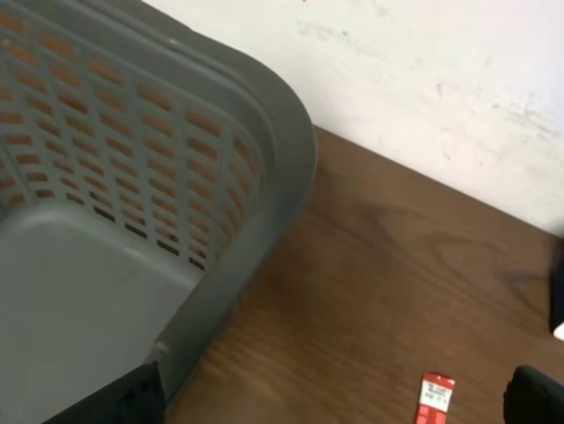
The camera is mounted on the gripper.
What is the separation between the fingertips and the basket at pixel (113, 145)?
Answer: Roughly 30.3 cm
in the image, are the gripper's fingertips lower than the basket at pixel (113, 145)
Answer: Yes
